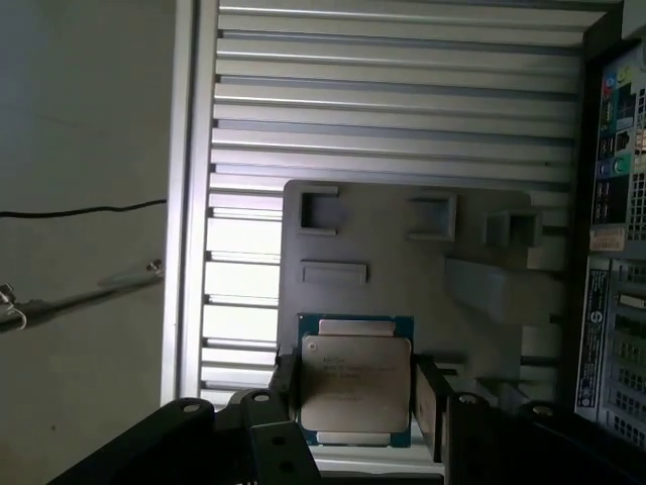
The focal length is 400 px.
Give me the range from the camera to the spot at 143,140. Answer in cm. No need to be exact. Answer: 121 centimeters
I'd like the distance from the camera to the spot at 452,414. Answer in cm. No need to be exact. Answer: 11 centimeters
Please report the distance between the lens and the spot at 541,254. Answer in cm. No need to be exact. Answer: 36 centimeters
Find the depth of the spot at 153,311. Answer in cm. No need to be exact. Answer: 122 centimeters
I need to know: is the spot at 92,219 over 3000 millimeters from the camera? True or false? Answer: false
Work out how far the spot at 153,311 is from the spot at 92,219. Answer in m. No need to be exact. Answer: 0.34 meters
